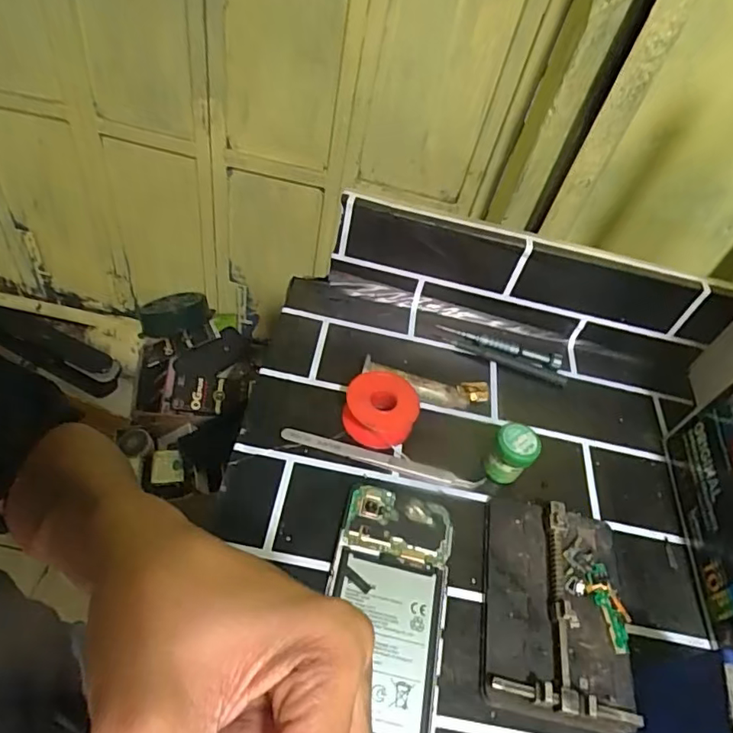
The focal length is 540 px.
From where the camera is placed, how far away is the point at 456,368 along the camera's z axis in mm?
491

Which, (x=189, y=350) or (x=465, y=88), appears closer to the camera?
(x=465, y=88)

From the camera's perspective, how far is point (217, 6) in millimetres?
844

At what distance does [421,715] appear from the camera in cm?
29.1

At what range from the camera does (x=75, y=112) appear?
1005 mm

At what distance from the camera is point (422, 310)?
50.5cm

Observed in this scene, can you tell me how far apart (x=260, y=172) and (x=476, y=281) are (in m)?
0.713

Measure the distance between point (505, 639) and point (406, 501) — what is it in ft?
0.335

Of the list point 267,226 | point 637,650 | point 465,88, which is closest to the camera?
point 637,650

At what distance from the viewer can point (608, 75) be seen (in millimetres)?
732

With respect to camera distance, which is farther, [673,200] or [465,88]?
[465,88]

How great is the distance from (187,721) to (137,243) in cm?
124.3

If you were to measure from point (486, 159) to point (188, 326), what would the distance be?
71.4 centimetres

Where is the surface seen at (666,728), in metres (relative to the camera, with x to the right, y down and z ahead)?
(0.161, 0.194, 0.289)

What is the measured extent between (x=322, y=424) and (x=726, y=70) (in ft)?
2.266

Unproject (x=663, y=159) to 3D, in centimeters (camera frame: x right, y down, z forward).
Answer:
(43.5, -30.2, 79.0)

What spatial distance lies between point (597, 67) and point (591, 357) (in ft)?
1.484

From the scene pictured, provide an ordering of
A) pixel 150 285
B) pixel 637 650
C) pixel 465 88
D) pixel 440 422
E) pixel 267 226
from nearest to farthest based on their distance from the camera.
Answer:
pixel 637 650 → pixel 440 422 → pixel 465 88 → pixel 267 226 → pixel 150 285

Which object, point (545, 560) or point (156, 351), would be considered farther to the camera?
point (156, 351)

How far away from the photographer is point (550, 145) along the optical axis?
31.65 inches

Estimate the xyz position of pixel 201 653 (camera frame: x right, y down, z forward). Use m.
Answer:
(-0.044, 0.077, 0.144)

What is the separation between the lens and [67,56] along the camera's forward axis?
943mm

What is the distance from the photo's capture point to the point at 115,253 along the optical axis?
1256mm
